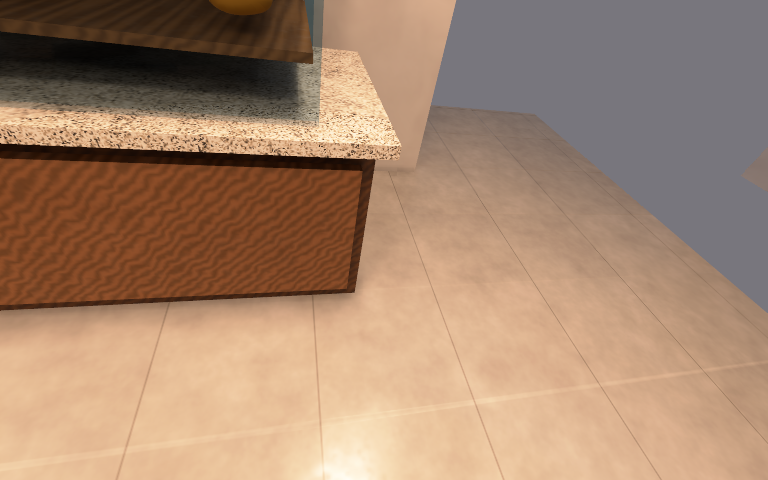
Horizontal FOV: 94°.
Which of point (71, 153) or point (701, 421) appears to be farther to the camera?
point (701, 421)

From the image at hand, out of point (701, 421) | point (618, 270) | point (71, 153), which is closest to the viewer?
point (71, 153)

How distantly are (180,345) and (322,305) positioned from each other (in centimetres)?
57.7

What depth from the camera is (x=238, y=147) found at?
40.38 inches

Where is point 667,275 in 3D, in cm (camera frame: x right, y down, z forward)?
(175.4, 22.0, 221.7)

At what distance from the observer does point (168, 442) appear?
3.768ft

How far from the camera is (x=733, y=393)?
1635mm

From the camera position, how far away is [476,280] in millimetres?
1920

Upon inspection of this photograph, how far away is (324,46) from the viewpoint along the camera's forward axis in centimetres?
199.2

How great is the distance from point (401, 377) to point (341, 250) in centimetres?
56.5

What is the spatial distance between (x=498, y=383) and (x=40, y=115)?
1.74 meters

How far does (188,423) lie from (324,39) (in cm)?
190.8

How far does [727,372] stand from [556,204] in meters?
1.34

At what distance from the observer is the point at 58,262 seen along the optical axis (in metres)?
1.24

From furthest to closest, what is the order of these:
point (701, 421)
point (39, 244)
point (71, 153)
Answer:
point (701, 421)
point (39, 244)
point (71, 153)

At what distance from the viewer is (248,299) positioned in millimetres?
1602

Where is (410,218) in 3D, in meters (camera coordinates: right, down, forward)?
(0.166, -0.134, 2.239)

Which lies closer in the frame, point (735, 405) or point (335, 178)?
point (335, 178)

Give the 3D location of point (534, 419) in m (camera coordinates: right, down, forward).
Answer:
(0.586, 0.699, 1.396)

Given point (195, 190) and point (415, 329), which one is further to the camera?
point (415, 329)

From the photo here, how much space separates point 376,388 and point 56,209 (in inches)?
48.19

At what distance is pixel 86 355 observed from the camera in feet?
4.30

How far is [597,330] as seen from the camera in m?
1.79
